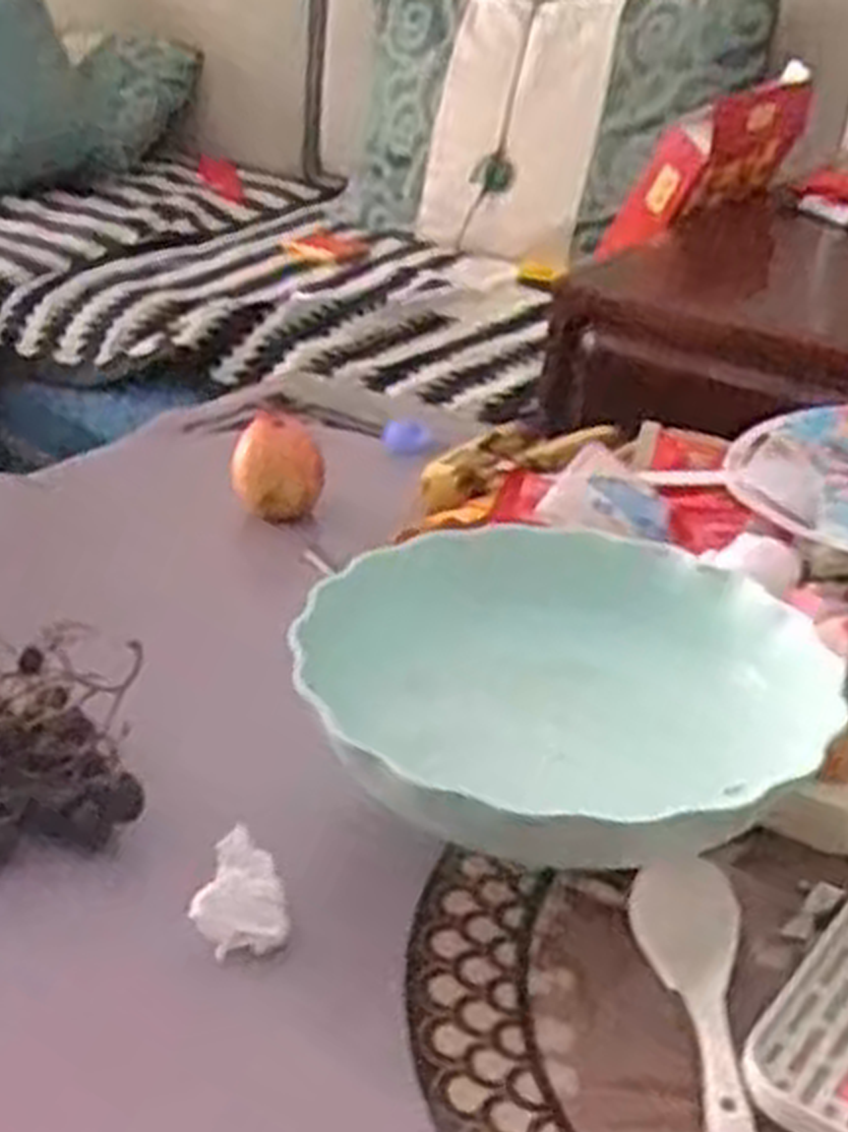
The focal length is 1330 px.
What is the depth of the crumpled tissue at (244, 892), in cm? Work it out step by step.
Edges: (238, 825), (238, 953)
Real size ≈ 5.4 cm
Size in pixels = 953 - 825 = 128 px
Distance = focal length * real size / size in pixels = 1330 * 5.4 / 128 = 56.1 cm
